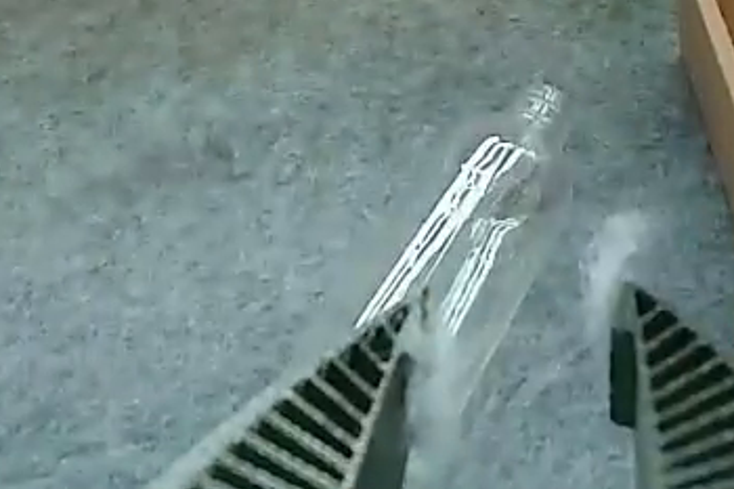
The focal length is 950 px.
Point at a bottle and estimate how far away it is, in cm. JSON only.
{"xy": [491, 215], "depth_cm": 28.3}
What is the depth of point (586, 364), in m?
0.25
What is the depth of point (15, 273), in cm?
28.6
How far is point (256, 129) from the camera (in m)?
0.31
